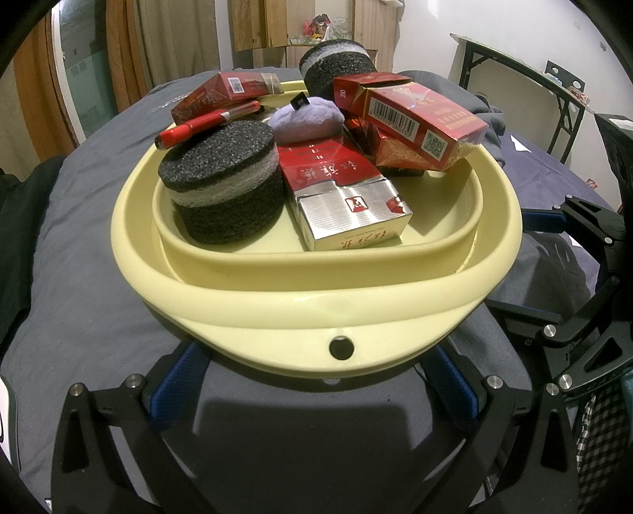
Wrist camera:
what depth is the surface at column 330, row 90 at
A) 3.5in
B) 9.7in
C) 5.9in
C
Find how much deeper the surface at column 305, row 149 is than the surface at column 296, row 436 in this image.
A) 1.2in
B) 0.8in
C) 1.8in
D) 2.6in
D
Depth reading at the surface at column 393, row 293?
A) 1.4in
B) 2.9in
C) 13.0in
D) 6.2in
B
